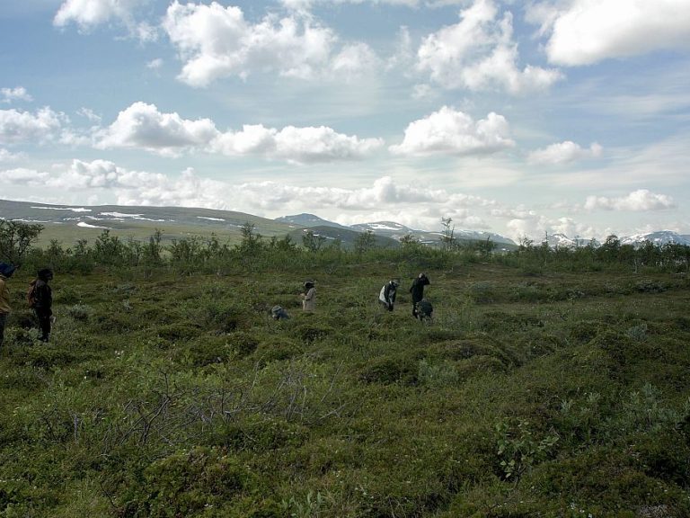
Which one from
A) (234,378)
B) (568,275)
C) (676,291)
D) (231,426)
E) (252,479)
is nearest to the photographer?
(252,479)

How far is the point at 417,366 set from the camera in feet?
39.2

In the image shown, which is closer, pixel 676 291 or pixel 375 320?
pixel 375 320

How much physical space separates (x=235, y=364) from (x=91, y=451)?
16.8 feet

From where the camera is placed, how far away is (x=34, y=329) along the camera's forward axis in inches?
604

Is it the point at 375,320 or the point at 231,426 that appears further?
the point at 375,320

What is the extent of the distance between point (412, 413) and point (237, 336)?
710 cm

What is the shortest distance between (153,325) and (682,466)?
16644mm

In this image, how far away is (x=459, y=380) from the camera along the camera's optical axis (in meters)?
11.0

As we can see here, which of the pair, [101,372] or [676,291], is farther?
[676,291]

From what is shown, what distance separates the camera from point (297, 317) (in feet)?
60.7

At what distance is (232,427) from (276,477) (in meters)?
1.55

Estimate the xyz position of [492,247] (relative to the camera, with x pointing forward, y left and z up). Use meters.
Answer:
(67.80, -22.04, 1.63)

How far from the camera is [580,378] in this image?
1054 centimetres

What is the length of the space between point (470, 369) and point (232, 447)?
6.43 metres

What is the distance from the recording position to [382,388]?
10.6 m

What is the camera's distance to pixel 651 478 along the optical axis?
19.4 ft

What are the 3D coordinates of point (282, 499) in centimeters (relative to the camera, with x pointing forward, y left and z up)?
(591, 77, -303)

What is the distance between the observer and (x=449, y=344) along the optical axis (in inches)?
536

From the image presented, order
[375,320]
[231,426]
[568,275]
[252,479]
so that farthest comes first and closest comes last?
[568,275] > [375,320] > [231,426] > [252,479]

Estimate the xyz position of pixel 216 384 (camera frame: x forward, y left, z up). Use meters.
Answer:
(7.81, 2.09, -2.07)

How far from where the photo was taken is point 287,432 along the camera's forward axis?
7.92 m

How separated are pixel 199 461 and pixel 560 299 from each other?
2691 cm
